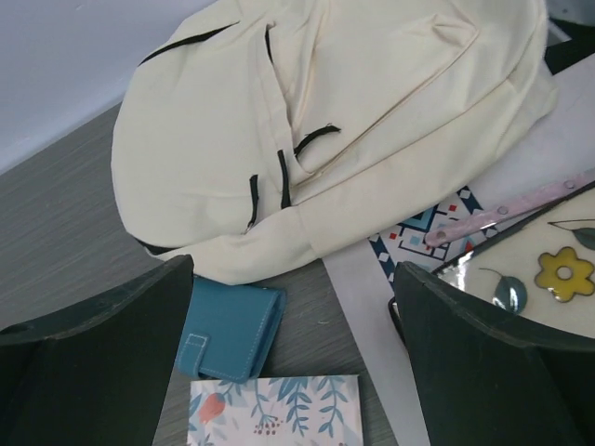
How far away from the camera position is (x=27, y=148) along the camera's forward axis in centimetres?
52.4

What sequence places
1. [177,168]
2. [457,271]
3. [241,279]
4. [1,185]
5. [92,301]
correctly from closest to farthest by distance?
[92,301]
[457,271]
[241,279]
[177,168]
[1,185]

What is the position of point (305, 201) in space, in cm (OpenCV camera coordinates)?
(0.5, -1.7, 28.6)

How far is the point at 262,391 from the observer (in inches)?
10.19

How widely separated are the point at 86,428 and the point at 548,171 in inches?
11.99

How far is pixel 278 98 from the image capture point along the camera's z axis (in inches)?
13.39

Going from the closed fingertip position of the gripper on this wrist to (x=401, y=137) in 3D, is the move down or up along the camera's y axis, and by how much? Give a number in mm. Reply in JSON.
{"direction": "up", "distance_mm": 79}

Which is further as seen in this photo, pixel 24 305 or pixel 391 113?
pixel 24 305

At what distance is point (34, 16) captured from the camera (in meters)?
0.400

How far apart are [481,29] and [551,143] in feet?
0.327

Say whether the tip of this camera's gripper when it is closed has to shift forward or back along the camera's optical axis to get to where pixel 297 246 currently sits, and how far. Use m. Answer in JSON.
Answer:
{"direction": "forward", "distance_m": 0.132}

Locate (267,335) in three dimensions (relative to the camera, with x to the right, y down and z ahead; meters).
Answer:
(-0.024, 0.087, 0.279)

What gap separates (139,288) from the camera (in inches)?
4.11

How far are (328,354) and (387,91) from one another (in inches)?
7.91

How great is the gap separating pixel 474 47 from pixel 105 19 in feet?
1.338

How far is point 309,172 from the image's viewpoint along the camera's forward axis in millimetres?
285

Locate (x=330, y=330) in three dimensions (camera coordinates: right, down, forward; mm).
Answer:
(24, 83, 281)

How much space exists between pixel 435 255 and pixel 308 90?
18.2 centimetres

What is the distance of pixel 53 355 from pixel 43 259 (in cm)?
44.3

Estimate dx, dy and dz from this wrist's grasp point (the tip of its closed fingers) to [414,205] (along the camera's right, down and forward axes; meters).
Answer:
(0.084, -0.030, 0.108)

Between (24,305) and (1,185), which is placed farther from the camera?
(1,185)

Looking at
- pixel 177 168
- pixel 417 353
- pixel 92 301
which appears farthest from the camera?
pixel 177 168

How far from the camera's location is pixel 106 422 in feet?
0.275

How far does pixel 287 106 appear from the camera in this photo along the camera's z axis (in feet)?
1.118

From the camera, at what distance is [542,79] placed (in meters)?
0.284

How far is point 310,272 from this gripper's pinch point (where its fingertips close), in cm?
15.8
